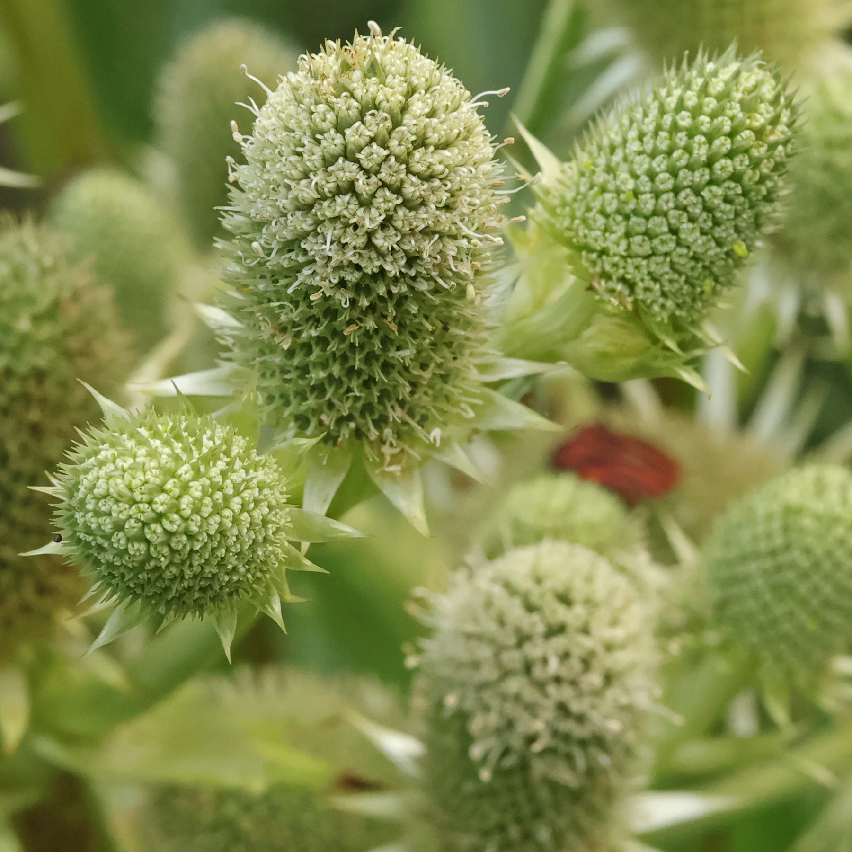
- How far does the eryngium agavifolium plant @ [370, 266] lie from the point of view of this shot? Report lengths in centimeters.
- ~15.3 cm.
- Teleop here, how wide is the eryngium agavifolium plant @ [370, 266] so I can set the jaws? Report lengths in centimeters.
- ~2.6 cm.
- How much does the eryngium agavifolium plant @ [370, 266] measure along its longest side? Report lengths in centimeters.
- ~4.8 cm.
